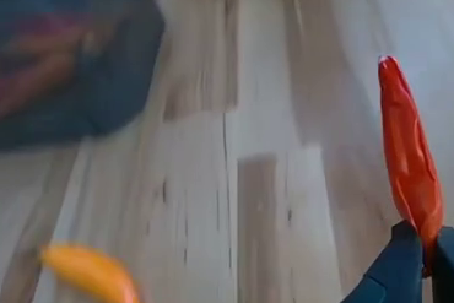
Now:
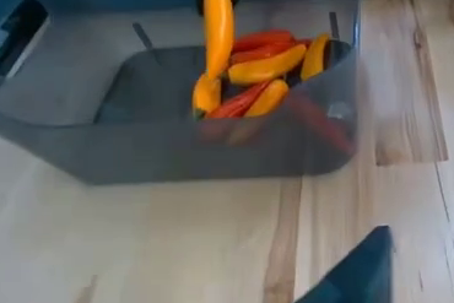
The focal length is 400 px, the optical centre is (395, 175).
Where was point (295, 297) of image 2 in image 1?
[47, 260]
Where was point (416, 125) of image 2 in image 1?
[211, 81]
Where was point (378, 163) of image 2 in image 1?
[165, 120]
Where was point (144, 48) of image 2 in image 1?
out of view
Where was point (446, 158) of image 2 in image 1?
[235, 107]
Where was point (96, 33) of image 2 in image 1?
out of view
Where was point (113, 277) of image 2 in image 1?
out of view
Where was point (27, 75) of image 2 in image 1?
out of view
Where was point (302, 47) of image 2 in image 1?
hidden
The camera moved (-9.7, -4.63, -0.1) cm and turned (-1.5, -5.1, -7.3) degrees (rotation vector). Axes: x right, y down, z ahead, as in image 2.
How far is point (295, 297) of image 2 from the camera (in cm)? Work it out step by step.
In image 1: (47, 260)
Lens distortion: too large to triangulate
Depth ≈ 19.6 cm
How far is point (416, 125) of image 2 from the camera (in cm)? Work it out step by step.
In image 1: (211, 81)
Lens distortion: small
Without the rotation = (211, 81) rotated by (1.5, 5.1, 7.3) degrees = (265, 54)
Parallax in x = 265 - 416 = -151 px
Pixels from centre = 265 - 395 = -130 px
Depth = (focal length · move right - pixels from centre · move ahead) / parallax = (400 · (-9.7) - (-130) · (-0.1)) / (-151) = (-3880 - 13) / (-151) = -3893 / (-151) = 25.8 cm
